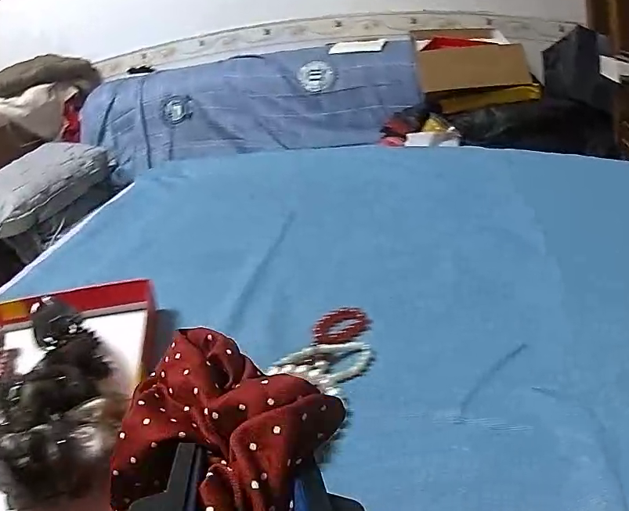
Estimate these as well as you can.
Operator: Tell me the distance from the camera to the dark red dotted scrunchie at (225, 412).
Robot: 4.1 inches
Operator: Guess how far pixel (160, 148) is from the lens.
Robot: 74.5 inches
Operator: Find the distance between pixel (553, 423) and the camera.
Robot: 10.0 inches
